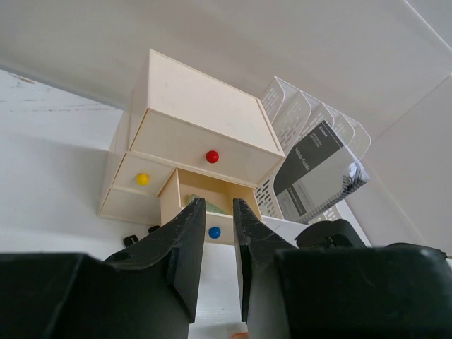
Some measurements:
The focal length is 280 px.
With x increasing rightward in the image, would sorting the list [the yellow knob near 142,178, the red knob near 212,155] by ascending x leave it unchanged?

yes

Pushing the yellow knob near 142,178 over toward the red knob near 212,155: right or left, camera view?

right

